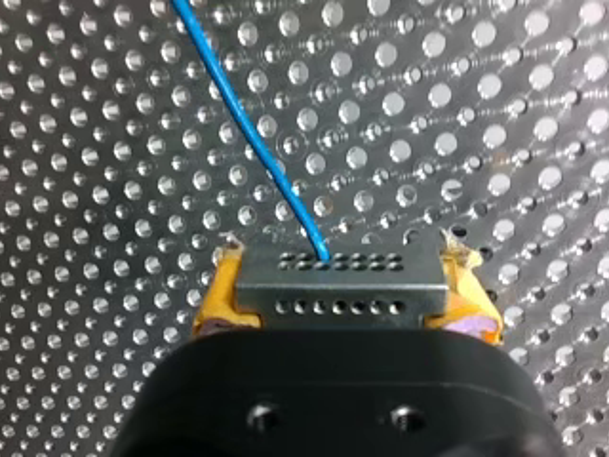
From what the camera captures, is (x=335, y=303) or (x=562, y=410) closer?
(x=335, y=303)

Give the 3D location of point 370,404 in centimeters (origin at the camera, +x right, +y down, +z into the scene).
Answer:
(0.9, 2.3, 7.5)

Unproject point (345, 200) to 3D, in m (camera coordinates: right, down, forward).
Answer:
(0.019, -0.013, 0.263)

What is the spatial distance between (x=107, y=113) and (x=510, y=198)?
198mm

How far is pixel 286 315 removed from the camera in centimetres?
11.7

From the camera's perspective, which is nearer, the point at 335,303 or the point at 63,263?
the point at 335,303

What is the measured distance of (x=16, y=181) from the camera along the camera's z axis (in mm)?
323

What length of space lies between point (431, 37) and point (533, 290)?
116 mm

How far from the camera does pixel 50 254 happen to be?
1.077 feet

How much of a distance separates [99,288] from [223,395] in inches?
10.45

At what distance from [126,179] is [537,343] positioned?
0.21 meters

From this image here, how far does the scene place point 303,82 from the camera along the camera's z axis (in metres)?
0.26

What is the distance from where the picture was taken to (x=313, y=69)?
9.92 inches

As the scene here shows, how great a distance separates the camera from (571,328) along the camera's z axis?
0.24 meters

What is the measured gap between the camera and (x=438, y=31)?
231 mm

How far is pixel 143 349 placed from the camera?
0.32 m

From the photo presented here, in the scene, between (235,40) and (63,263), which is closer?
(235,40)
